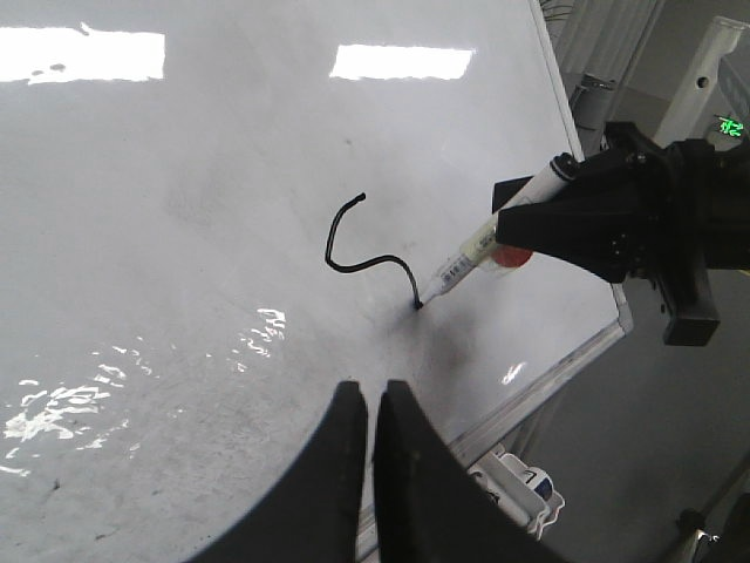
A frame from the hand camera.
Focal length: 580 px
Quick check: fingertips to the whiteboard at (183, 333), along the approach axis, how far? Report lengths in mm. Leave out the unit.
136

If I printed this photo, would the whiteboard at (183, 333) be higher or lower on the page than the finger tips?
higher

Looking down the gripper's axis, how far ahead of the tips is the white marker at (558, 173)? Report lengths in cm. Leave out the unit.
20.6

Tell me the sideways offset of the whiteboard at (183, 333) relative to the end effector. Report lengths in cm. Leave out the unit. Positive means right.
-8.4

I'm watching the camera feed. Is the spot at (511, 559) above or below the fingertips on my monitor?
below

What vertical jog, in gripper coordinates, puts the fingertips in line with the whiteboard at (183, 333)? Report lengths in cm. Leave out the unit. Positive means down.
5.2

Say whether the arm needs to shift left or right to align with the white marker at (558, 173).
right

